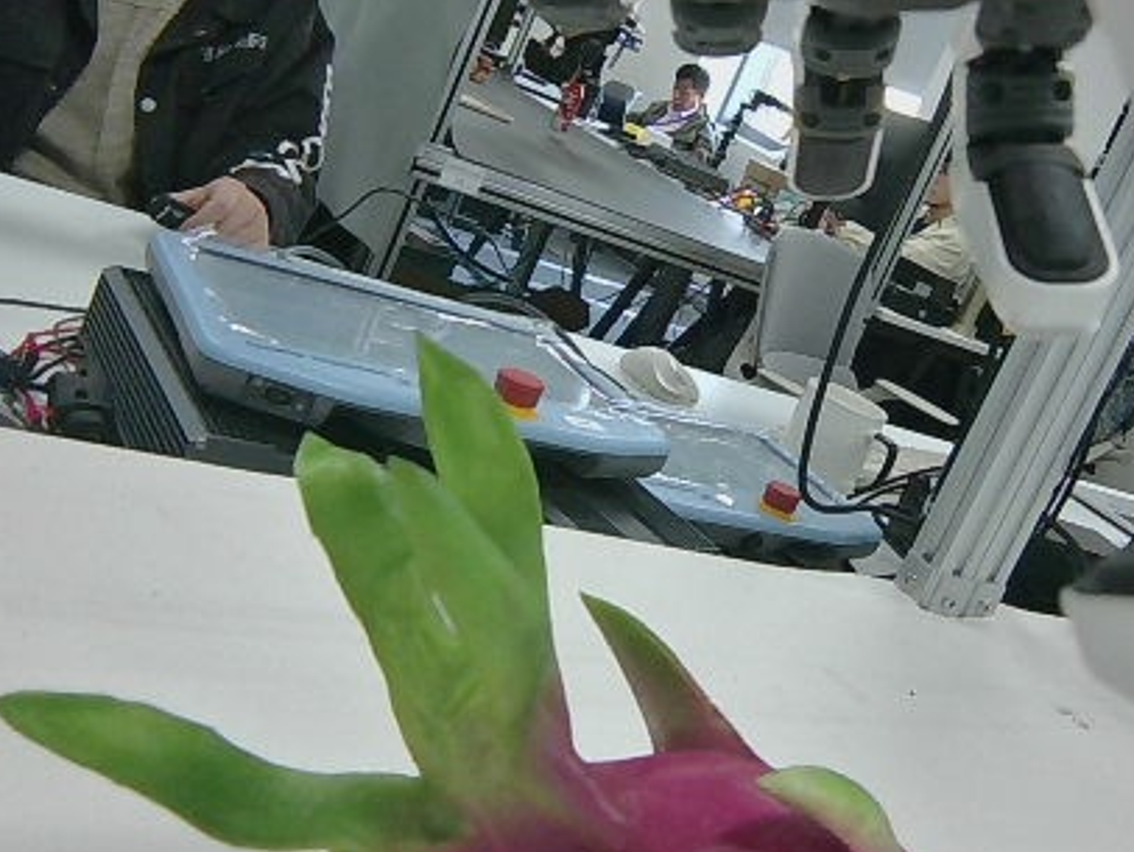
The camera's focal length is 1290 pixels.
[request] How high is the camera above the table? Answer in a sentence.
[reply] The camera is at 246 mm.
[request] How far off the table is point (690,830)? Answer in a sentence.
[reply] Its height is 99 mm.
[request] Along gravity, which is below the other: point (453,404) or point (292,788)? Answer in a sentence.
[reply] It's point (292,788).
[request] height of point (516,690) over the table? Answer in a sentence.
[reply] It's 121 mm up.
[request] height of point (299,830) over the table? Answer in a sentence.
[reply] It's 83 mm up.
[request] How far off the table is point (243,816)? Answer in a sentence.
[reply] It's 84 mm up.
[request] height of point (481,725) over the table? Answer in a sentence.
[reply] Its height is 111 mm.
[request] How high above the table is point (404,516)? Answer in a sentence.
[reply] It's 145 mm up.
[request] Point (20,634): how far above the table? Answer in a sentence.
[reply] It's 0 mm up.
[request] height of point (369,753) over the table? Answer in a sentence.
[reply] It's 0 mm up.
